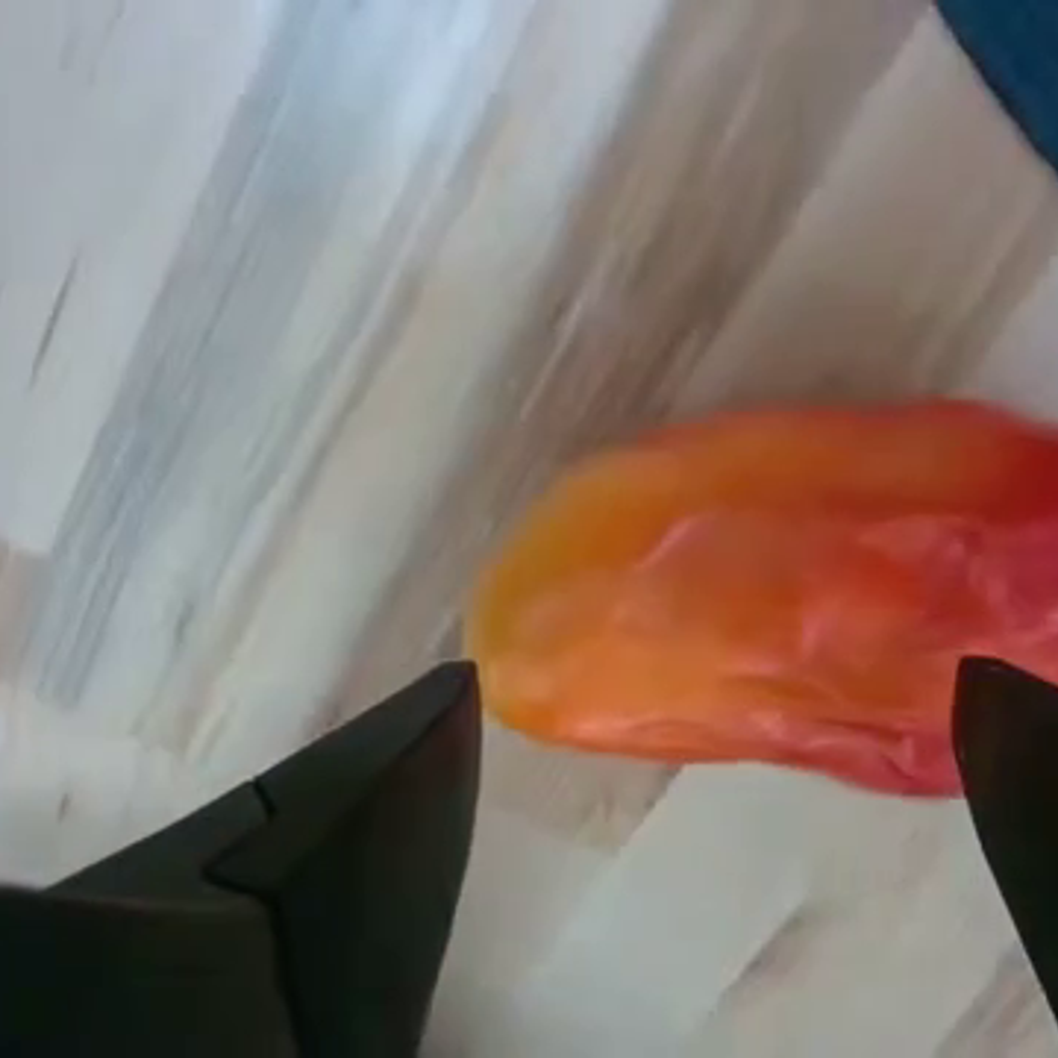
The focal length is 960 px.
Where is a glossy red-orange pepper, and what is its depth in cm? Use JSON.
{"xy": [747, 586], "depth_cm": 14.8}
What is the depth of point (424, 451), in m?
0.178
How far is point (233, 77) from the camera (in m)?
0.154
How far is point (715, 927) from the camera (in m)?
0.223
